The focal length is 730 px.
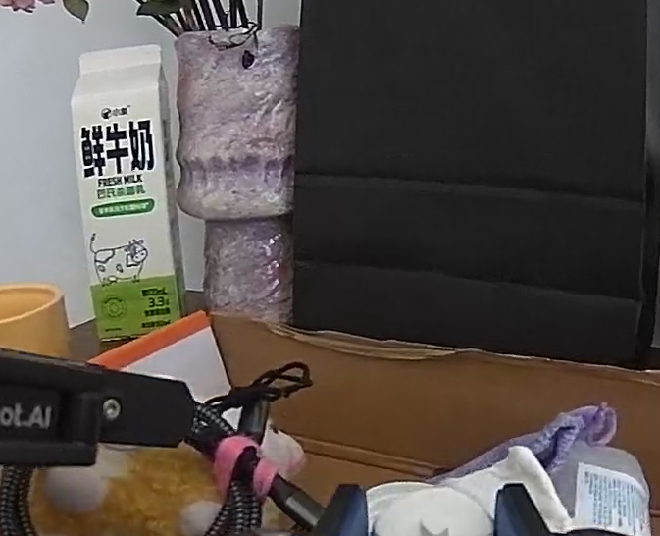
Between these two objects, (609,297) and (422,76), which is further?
(422,76)

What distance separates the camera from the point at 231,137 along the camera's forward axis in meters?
0.541

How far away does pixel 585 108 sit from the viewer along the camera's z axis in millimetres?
410

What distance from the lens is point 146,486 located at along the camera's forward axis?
24.0cm

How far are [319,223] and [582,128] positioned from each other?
0.203 m

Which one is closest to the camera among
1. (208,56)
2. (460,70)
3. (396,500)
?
(396,500)

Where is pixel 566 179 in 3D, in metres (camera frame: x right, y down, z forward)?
(0.142, -0.056, 0.427)

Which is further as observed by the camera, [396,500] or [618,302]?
[618,302]

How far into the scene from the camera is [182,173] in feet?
1.879

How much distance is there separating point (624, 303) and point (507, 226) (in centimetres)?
8.9

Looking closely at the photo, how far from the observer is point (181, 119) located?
56.8cm

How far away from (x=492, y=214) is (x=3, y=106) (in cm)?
71.9

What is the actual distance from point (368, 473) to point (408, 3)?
0.305 m

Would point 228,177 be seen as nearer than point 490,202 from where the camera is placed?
No

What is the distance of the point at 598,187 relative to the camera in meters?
0.415

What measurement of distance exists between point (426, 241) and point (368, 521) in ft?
1.231

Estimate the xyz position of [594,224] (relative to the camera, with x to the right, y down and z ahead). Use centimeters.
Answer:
(15.9, -2.8, 42.2)

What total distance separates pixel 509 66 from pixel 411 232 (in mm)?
130

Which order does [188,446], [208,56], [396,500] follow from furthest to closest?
1. [208,56]
2. [188,446]
3. [396,500]

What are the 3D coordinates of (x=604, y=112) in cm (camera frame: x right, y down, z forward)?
(15.9, -9.4, 40.4)

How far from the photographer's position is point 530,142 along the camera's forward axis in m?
0.437

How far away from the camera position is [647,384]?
280 millimetres

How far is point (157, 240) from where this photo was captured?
56.7 cm
